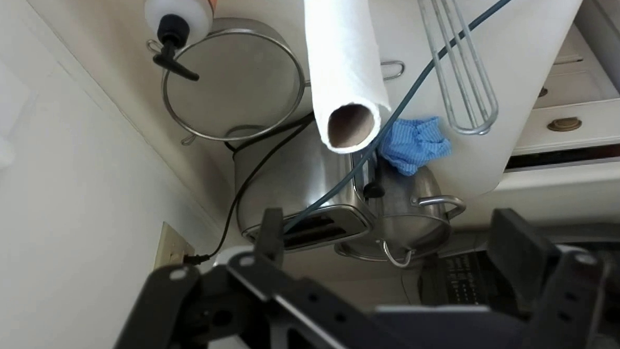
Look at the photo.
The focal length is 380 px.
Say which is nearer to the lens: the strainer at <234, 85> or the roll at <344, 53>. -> The roll.
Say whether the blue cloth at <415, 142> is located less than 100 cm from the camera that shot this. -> Yes.
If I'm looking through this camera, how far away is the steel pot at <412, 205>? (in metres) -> ~0.717 m.
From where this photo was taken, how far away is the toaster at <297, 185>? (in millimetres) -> ~618 mm.
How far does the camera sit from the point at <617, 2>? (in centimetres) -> ~106.1 cm.
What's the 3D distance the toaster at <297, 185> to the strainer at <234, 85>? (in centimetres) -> ~18.6 cm.
